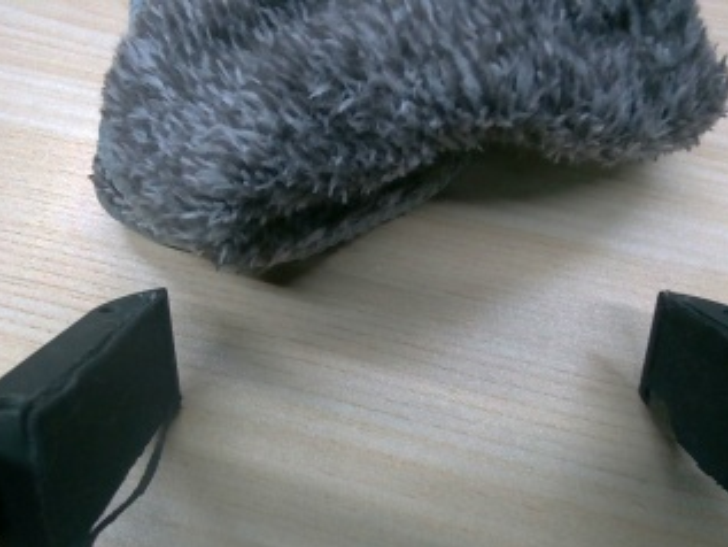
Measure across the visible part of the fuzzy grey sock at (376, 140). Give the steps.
Physical size ≈ 11.8 cm
Edge pixels: (97, 140), (699, 140)
Size in pixels = 699 - 97 = 602 px
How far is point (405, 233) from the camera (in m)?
0.116
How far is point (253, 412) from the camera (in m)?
0.097
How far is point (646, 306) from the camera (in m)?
0.108
